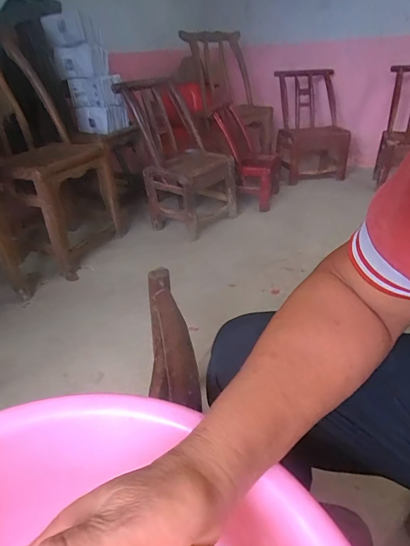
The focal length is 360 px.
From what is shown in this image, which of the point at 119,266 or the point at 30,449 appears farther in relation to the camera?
the point at 119,266

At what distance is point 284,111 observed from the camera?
2.436 m

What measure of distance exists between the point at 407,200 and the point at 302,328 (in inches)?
4.82

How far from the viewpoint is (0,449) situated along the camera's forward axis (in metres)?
0.280

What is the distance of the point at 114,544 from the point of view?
167mm

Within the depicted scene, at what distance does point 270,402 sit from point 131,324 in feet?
3.276

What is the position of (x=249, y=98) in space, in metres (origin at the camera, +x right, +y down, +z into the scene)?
(0.319, -1.256, 2.552)

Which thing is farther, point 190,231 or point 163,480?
point 190,231

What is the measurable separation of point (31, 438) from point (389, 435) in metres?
0.334

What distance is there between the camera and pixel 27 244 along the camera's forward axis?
141.2 cm

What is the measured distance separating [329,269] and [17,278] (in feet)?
4.530

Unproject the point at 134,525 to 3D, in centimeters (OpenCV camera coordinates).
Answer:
(-3.3, 12.0, 17.2)

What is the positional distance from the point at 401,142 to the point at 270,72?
0.999 metres

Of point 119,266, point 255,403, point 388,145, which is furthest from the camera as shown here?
point 388,145

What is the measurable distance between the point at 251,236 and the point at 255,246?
0.060 meters

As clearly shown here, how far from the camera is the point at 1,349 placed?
1.009m

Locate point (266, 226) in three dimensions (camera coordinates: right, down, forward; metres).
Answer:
(0.348, -0.265, 2.030)

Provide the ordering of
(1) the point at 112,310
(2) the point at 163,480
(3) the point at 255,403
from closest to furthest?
(2) the point at 163,480
(3) the point at 255,403
(1) the point at 112,310

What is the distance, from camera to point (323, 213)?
7.341 feet

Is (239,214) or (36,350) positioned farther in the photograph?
(239,214)

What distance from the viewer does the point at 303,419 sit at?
263 mm

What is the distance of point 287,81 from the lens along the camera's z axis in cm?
245.4

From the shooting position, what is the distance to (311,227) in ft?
7.140
